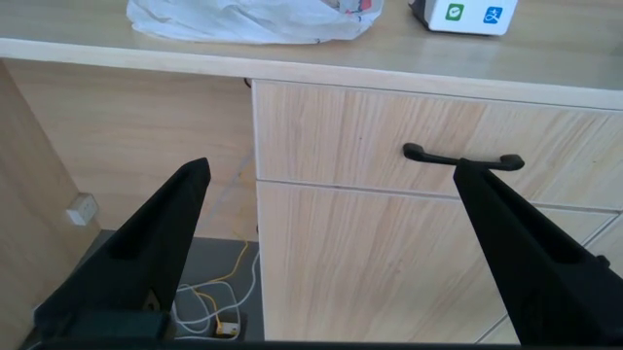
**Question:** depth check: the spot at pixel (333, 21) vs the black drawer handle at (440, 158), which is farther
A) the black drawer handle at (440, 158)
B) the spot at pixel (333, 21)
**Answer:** A

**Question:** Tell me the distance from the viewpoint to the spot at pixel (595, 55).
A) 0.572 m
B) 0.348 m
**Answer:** B

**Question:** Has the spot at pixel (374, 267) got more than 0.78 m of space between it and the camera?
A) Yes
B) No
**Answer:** B

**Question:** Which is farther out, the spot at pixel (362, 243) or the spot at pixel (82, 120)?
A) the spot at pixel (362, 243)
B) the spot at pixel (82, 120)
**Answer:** B

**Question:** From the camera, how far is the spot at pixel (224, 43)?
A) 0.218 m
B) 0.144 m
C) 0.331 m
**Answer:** C

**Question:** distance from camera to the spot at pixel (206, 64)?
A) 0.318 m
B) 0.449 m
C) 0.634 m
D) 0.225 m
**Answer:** A

